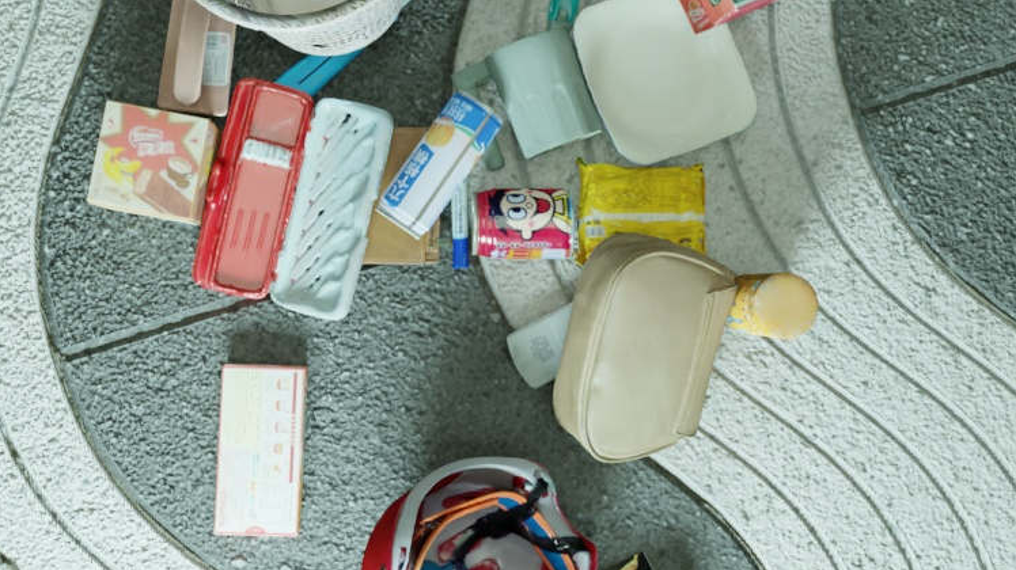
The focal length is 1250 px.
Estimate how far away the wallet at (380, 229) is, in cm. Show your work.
Opposite edges: (401, 126), (401, 265)
Physical span: about 13.1 cm
Span in the image = 265 - 126 = 139 px
Depth = focal length * physical span / span in the image = 1250 * 13.1 / 139 = 117.8 cm
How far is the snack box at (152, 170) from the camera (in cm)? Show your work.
Opposite edges: (95, 153), (209, 175)
Physical span: about 10.6 cm
Span in the image = sqrt((209 - 95)^2 + (175 - 153)^2) = 116 px
Depth = focal length * physical span / span in the image = 1250 * 10.6 / 116 = 114.2 cm
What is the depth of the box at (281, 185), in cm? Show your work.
Opposite edges: (336, 98), (286, 309)
Physical span: about 20.0 cm
Span in the image = sqrt((336 - 286)^2 + (309 - 98)^2) = 217 px
Depth = focal length * physical span / span in the image = 1250 * 20.0 / 217 = 115.2 cm
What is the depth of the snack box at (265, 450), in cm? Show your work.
Opposite edges: (264, 365), (255, 536)
Physical span: about 15.9 cm
Span in the image = sqrt((264 - 255)^2 + (536 - 365)^2) = 171 px
Depth = focal length * physical span / span in the image = 1250 * 15.9 / 171 = 116.2 cm
